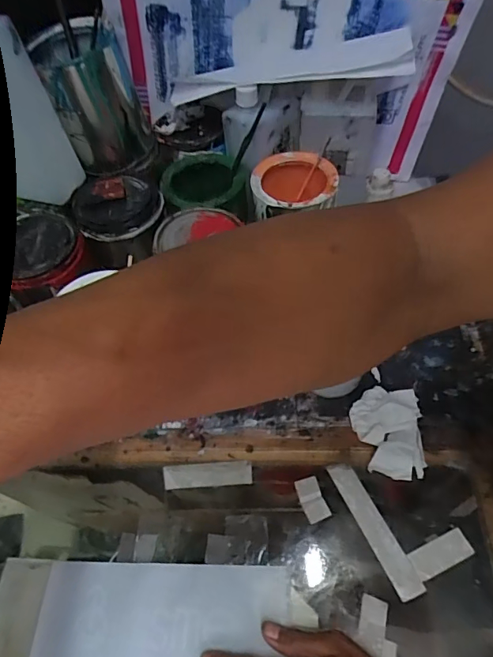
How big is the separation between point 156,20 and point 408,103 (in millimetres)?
387

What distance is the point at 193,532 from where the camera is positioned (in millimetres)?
484

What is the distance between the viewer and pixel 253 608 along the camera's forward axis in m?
0.442

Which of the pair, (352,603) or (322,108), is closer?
(352,603)

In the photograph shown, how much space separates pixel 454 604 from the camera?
435 millimetres

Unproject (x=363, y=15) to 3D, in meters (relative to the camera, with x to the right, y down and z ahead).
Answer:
(0.157, -0.420, 0.601)

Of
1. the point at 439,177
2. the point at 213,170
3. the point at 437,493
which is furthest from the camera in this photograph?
the point at 439,177

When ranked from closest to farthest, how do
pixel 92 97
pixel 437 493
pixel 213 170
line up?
pixel 437 493
pixel 92 97
pixel 213 170

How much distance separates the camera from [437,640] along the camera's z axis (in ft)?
1.378

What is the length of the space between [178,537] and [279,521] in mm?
110

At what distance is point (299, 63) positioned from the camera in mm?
645

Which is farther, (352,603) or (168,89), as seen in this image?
(168,89)

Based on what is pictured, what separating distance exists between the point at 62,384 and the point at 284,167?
561mm

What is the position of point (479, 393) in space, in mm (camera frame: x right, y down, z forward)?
(284, 79, 547)

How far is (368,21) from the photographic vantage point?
1.993 feet

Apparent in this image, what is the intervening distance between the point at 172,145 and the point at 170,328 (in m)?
0.578

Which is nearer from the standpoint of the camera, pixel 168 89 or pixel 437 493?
pixel 437 493

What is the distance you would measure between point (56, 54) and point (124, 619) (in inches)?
26.17

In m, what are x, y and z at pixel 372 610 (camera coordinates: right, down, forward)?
(0.123, 0.275, 0.438)

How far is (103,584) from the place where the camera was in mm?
462

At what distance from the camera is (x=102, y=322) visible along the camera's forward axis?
139mm

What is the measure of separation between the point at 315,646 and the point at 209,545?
13.7 centimetres

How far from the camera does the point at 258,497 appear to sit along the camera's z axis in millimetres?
504
